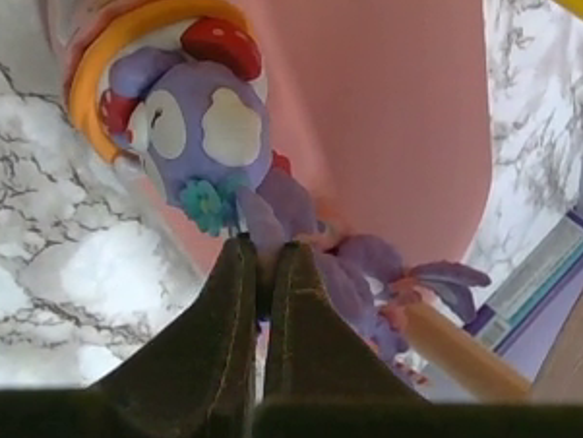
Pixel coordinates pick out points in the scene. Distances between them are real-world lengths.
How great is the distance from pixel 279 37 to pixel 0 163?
0.343 ft

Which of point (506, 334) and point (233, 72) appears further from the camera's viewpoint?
point (506, 334)

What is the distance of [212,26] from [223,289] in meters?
0.074

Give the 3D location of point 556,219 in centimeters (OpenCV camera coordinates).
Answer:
(25.0, 0.0, 71.1)

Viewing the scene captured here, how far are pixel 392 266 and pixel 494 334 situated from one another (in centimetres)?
41.1

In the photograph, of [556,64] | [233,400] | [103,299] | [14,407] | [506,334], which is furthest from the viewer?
[506,334]

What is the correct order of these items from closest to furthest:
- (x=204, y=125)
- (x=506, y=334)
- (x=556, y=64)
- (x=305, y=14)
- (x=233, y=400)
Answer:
(x=233, y=400) < (x=204, y=125) < (x=305, y=14) < (x=556, y=64) < (x=506, y=334)

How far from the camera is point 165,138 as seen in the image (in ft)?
0.535

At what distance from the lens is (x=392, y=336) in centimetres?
42.3

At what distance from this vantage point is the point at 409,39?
0.322 m

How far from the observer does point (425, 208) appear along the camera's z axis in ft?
1.383

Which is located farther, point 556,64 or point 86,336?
point 556,64

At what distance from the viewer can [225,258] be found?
13.7 centimetres

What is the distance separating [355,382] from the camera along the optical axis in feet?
0.273

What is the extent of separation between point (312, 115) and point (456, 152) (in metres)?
0.131

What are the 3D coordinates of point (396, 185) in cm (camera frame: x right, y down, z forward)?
(5.3, -1.8, 38.4)

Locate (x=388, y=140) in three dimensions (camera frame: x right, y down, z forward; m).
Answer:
(0.045, -0.037, 0.354)

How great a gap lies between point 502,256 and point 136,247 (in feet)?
1.379

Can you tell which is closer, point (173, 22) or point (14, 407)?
point (14, 407)

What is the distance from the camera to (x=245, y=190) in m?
0.163

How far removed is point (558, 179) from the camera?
2.122 ft

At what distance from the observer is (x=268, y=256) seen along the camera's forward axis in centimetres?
13.8

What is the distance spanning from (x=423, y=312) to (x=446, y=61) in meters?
0.183
